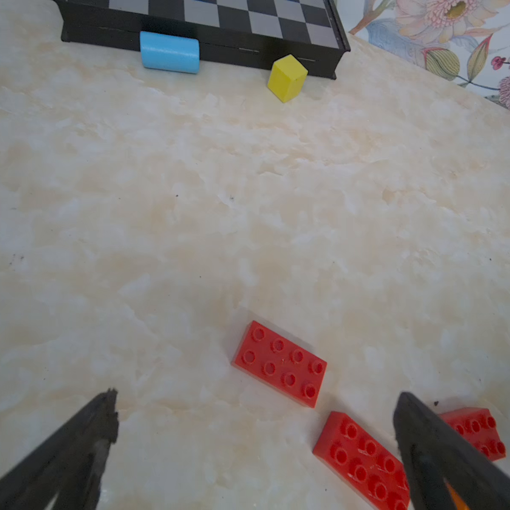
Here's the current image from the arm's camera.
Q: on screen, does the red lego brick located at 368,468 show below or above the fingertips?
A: The red lego brick located at 368,468 appears below the fingertips in the 2D image.
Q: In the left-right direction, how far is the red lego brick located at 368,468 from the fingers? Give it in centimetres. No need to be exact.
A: Looks like 8 centimetres to the right.
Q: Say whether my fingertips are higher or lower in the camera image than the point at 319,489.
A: In the camera image, the fingertips appear higher than the point at 319,489.
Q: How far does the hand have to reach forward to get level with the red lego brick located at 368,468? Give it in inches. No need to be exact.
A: I'd say 2 inches.
